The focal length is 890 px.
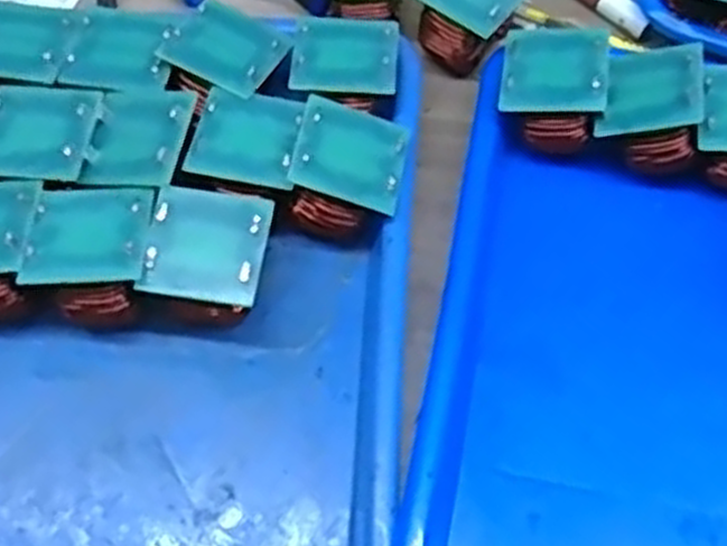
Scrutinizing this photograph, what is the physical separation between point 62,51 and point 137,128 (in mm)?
55

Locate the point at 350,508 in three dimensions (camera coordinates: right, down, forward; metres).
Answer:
(-0.005, 0.091, 0.352)

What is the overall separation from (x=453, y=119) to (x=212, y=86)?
0.124m

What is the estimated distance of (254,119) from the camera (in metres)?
0.389

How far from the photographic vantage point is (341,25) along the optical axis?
40.8 centimetres

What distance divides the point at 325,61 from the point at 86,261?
13.7 cm

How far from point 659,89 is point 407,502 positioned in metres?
0.210

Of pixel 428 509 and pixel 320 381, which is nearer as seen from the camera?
pixel 428 509

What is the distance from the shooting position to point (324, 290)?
15.51 inches

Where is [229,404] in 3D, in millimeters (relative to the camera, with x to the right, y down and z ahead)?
(-55, 54, 375)

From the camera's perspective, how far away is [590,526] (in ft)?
1.129

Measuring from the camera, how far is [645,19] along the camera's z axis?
1.480 feet

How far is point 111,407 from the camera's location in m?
0.373

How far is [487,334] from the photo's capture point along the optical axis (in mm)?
382

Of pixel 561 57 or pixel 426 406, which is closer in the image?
pixel 426 406

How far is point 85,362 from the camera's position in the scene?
1.253 feet

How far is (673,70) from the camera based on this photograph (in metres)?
0.387

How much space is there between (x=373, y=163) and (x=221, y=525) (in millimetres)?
158

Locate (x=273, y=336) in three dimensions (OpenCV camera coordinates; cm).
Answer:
(-3.8, 2.7, 38.6)

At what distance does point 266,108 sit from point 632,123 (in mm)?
162

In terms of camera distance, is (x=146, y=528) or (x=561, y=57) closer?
(x=146, y=528)
